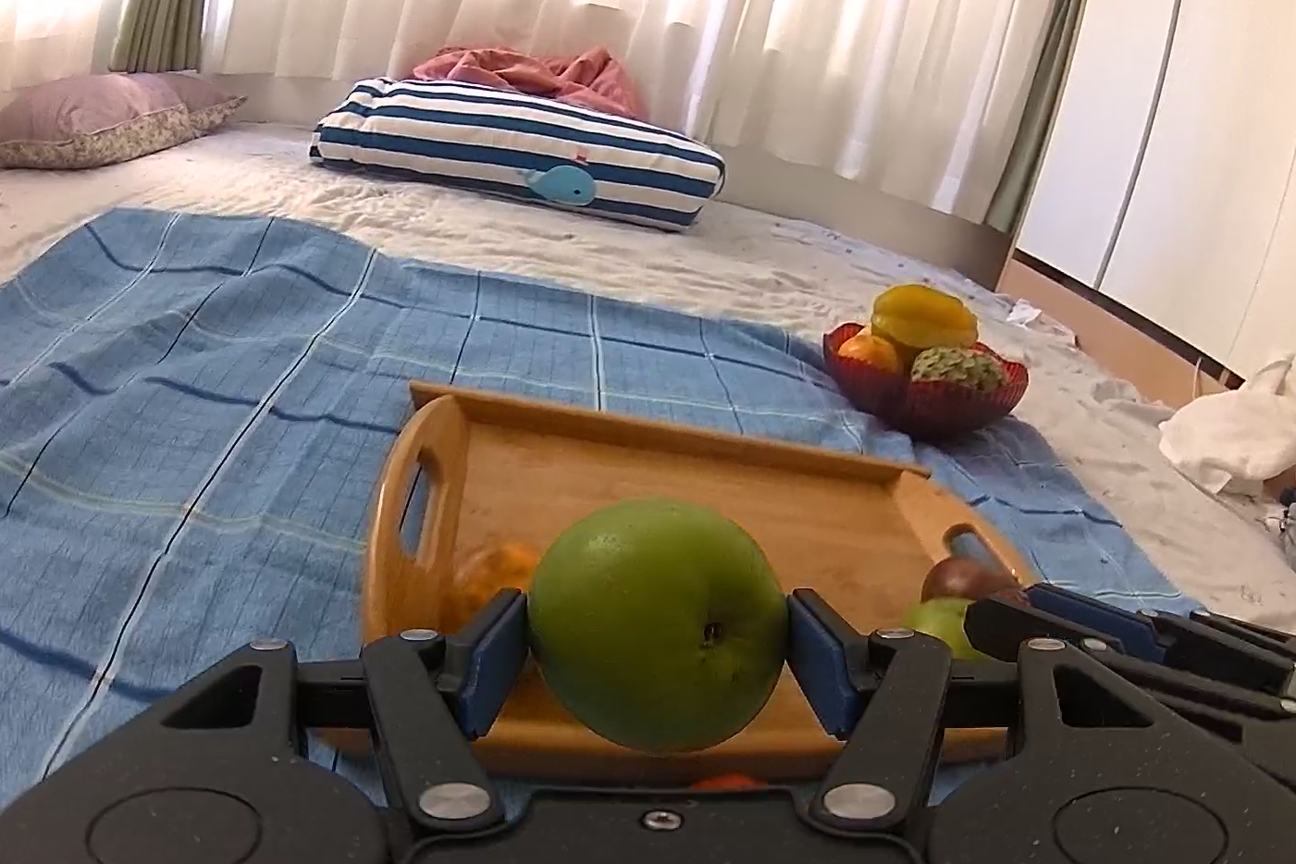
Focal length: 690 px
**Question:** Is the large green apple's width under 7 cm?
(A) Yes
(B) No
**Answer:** A

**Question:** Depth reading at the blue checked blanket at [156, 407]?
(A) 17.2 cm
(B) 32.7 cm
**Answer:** B

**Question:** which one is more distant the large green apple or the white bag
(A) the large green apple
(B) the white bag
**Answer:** B

